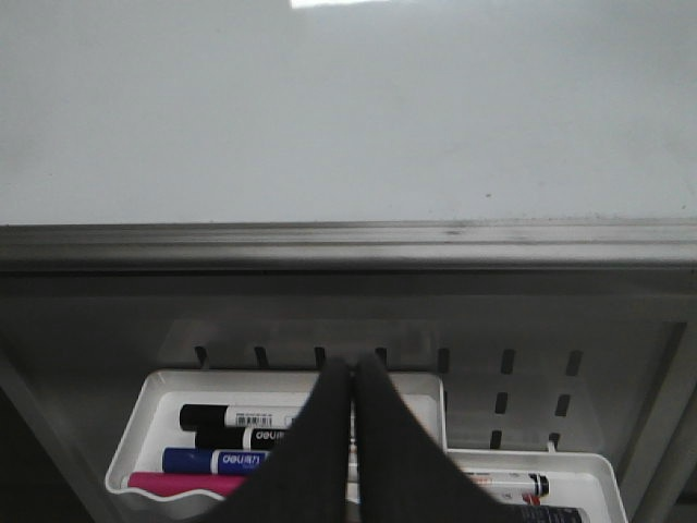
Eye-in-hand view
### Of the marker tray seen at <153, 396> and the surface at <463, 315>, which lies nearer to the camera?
surface at <463, 315>

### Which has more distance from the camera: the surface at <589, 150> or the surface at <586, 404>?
surface at <586, 404>

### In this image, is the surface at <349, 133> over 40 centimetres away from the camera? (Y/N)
N

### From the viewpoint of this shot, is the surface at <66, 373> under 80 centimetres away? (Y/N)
Y

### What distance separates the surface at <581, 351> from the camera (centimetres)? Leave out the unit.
31.5

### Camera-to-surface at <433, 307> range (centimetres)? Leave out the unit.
29.9

